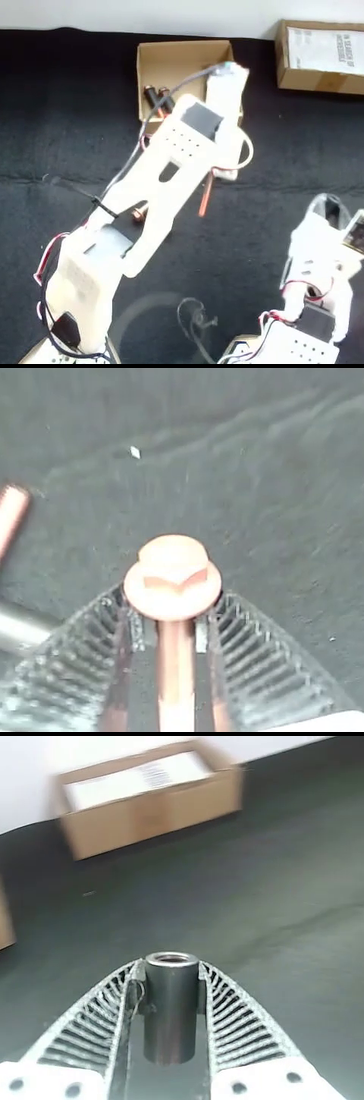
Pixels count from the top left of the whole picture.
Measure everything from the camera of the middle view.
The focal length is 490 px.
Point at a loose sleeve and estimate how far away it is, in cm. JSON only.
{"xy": [19, 624], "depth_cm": 19.8}
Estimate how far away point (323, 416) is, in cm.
19.9
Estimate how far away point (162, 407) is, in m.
0.189
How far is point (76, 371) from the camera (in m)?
0.180
